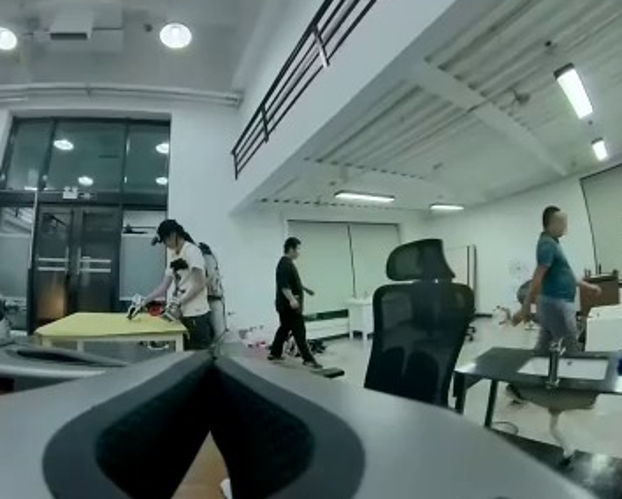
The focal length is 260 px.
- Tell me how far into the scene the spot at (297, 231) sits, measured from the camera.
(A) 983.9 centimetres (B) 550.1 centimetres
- (B)
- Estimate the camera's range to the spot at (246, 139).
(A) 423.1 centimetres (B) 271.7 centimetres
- (A)
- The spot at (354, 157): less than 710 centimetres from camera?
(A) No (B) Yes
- (B)
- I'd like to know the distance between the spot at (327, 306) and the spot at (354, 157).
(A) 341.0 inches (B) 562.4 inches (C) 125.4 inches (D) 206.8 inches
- (C)
